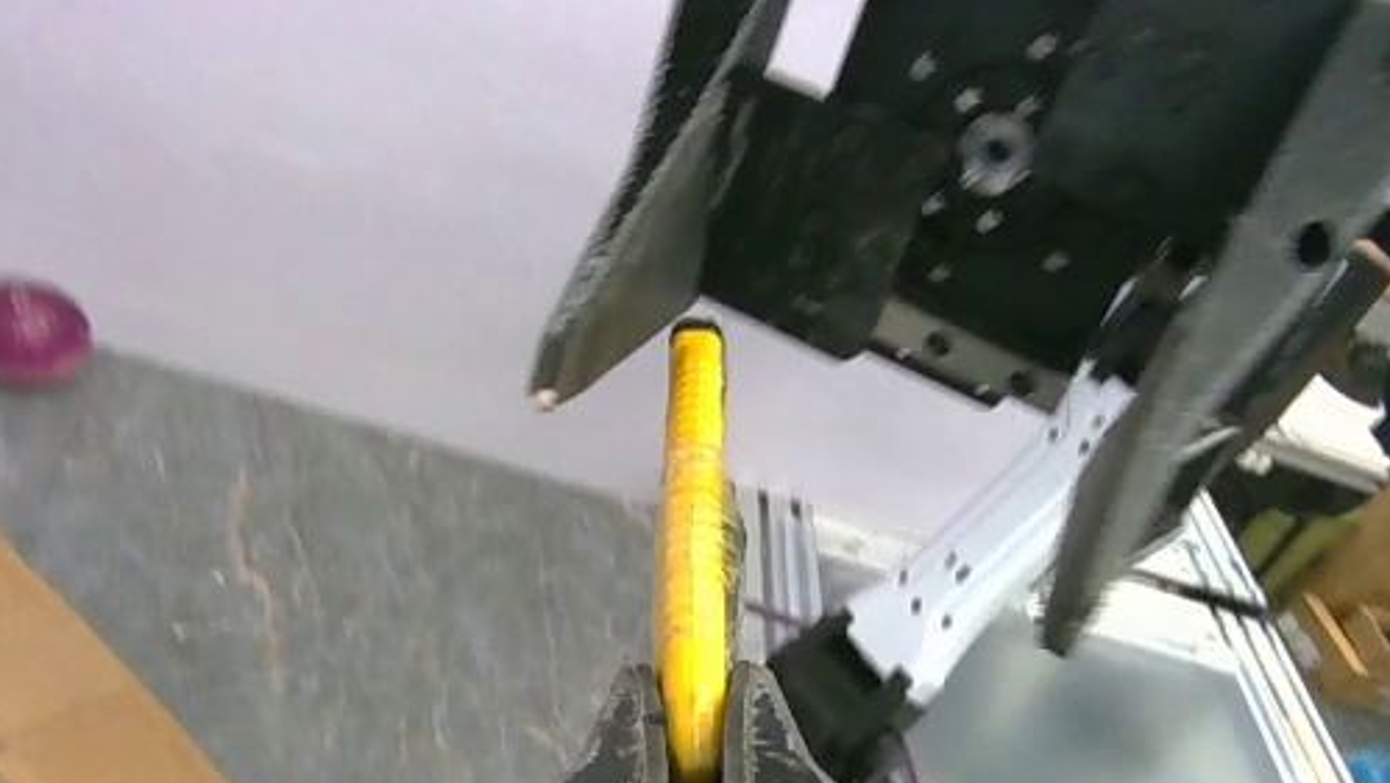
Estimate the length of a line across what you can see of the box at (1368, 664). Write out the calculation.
Actual span ≈ 23.4 cm
Edge pixels: (1359, 707), (1381, 612)
Span in pixels = √((1381 - 1359)² + (707 - 612)²) = 98 px
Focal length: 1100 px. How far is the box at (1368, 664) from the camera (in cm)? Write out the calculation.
Depth = focal length × actual span / span in pixels = 1100 × 23.4 / 98 = 262.7 cm
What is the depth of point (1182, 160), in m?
0.204
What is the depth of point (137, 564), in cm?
64.7
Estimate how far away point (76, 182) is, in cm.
73.2
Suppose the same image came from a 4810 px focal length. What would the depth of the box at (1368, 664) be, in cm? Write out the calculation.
Depth = focal length × actual span / span in pixels = 4810 × 23.4 / 98 = 1148.5 cm
